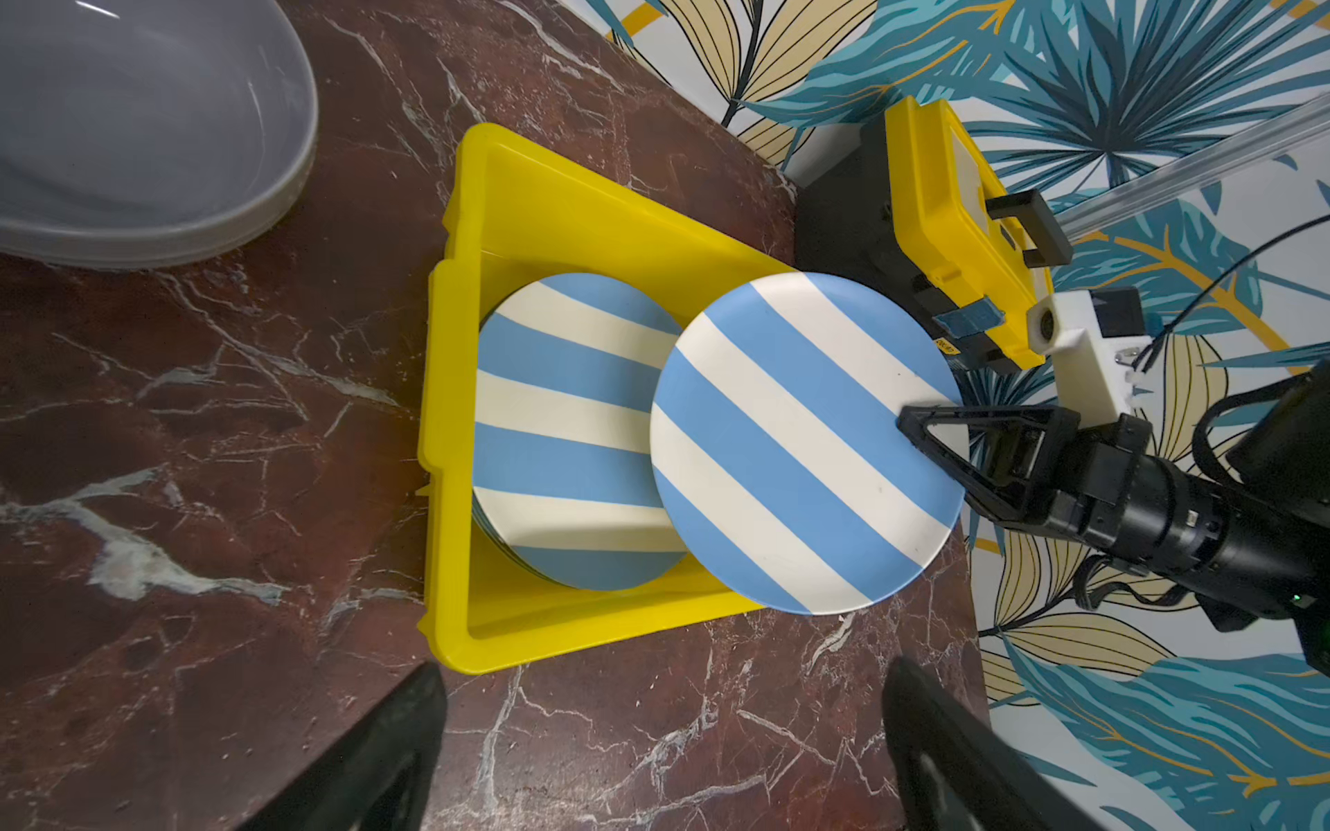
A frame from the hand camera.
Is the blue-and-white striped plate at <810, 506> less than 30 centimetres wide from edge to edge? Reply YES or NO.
YES
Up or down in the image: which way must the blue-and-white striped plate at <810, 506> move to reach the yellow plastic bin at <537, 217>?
up
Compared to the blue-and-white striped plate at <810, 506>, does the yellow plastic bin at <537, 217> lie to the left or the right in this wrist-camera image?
left
